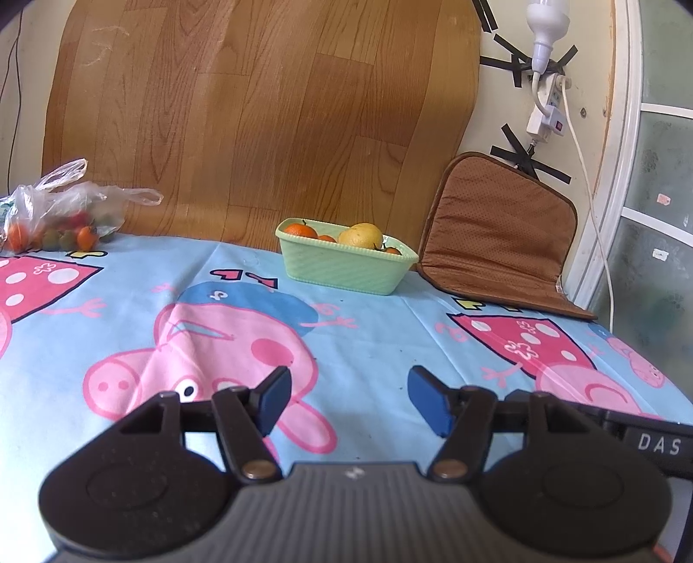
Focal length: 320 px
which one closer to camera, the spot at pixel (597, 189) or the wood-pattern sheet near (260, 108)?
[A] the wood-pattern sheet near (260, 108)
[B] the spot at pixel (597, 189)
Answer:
[A]
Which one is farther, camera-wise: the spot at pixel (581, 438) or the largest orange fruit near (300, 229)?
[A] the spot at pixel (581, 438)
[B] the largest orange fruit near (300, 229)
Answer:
[B]
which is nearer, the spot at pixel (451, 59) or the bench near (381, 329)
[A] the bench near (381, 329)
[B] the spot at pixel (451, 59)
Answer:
[A]
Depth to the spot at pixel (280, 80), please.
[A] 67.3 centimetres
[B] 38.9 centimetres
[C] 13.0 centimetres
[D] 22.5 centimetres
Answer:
[B]
